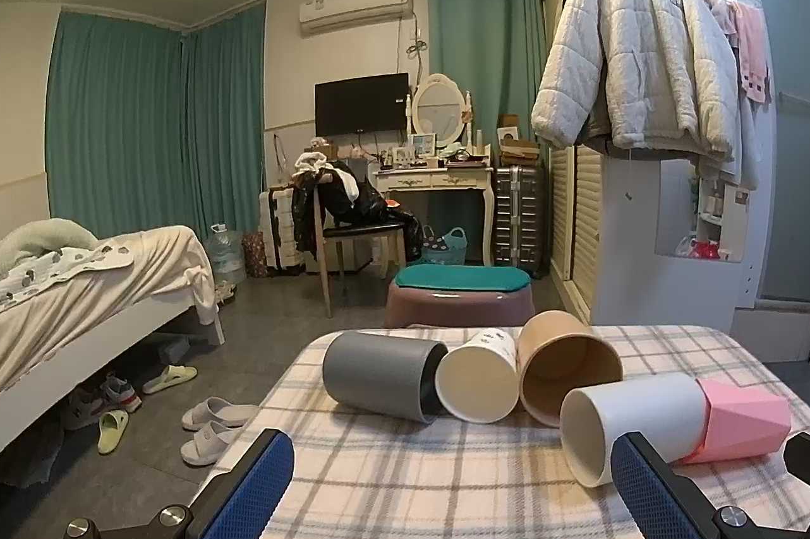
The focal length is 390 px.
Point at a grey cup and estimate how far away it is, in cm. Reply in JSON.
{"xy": [380, 374], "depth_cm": 31.5}
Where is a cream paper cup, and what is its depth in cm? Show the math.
Pixel: (479, 380)
Edge pixels: (435, 382), (518, 372)
Apparent size = sqrt((518 - 435)^2 + (382 - 372)^2) = 84 px
True size: about 7.3 cm
Distance = focal length * true size / apparent size = 390 * 7.3 / 84 = 33.9 cm
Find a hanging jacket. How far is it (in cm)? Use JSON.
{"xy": [645, 61], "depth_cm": 82.3}
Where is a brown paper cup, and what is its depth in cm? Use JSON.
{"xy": [563, 367], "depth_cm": 38.0}
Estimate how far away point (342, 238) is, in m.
1.847
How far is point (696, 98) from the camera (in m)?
0.810
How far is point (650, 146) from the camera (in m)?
0.955
